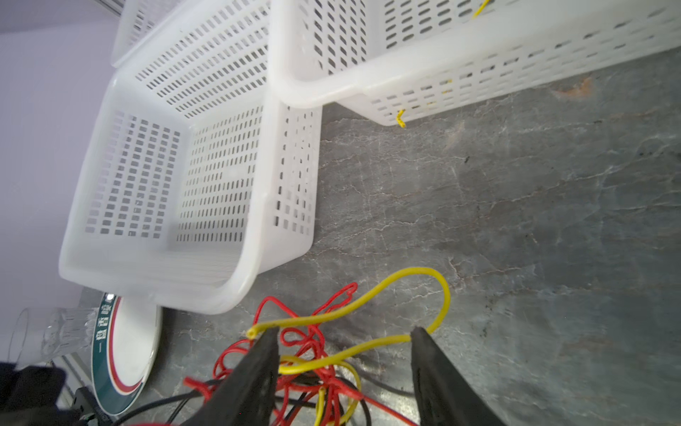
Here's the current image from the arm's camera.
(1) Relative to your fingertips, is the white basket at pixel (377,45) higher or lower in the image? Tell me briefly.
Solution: The white basket at pixel (377,45) is higher in the image.
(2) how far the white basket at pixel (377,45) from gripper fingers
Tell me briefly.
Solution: 245 mm, roughly.
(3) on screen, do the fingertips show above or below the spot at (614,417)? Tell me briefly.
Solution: In the image, the fingertips are above the spot at (614,417).
